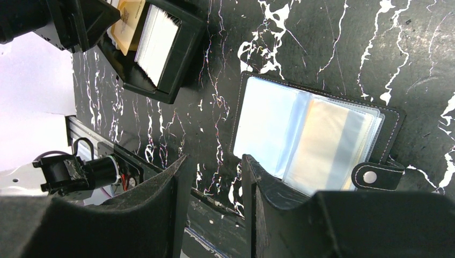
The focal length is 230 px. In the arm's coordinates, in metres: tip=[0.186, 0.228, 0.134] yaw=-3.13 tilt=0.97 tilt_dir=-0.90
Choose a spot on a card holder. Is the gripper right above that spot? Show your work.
Card holder: at (387, 115)
Where the gripper would land: (293, 135)
Offset right in the image ≈ 0.076 m
Offset up in the image ≈ 0.023 m
Image right, in the arm's axes = (cos(yaw), sin(yaw)) = (cos(-3.13), sin(-3.13)) = (-1.000, -0.012)
Image up, in the arm's axes = (-sin(yaw), cos(yaw)) = (0.012, -1.000)
Move = offset right × image right + offset up × image up = 0.076 × (-1.000, -0.012) + 0.023 × (0.012, -1.000) = (-0.076, -0.024) m
Target = tip + move = (0.186, 0.228) + (-0.076, -0.024) = (0.110, 0.204) m
Length of the move = √((-0.076)² + (-0.024)²) = 0.080 m
Lined up (within 0.02 m)? 0.080 ≥ 0.02, so no
